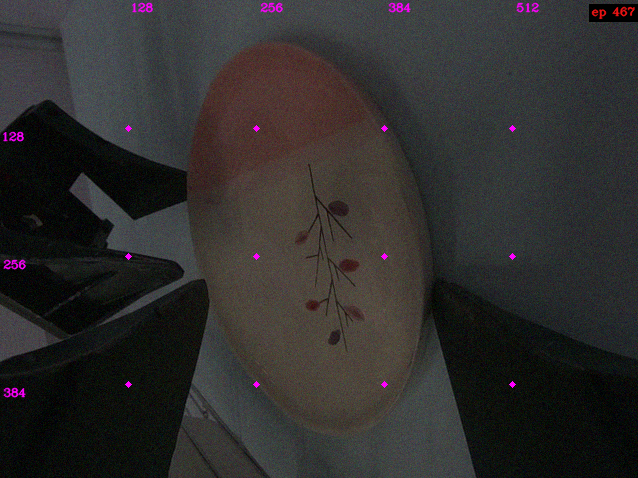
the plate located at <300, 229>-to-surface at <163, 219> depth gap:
8 inches
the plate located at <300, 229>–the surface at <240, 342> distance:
5 inches
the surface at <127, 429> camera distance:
4 inches
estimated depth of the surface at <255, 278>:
10 inches
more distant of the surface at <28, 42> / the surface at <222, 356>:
the surface at <28, 42>
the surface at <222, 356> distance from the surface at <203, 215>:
5 inches
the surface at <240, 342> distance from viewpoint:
11 inches
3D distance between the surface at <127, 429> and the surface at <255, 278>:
6 inches
